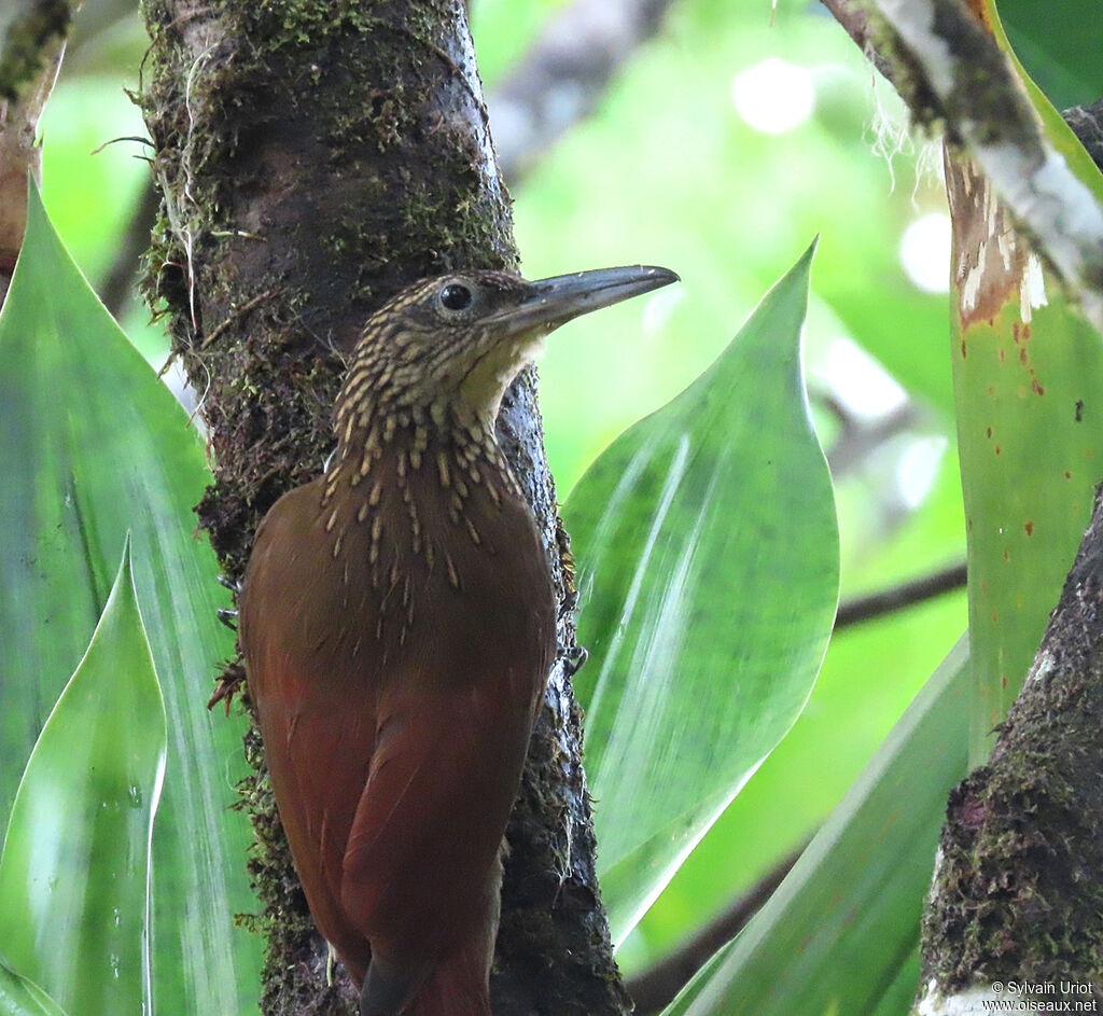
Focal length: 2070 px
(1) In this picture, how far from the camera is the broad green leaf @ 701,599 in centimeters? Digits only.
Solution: 51.1
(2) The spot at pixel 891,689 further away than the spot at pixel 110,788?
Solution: yes
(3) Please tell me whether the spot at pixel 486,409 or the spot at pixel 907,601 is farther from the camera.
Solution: spot at pixel 907,601
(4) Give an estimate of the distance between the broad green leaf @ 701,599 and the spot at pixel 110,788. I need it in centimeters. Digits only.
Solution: 15.4
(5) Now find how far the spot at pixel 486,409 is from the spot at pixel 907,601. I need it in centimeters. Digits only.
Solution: 23.4
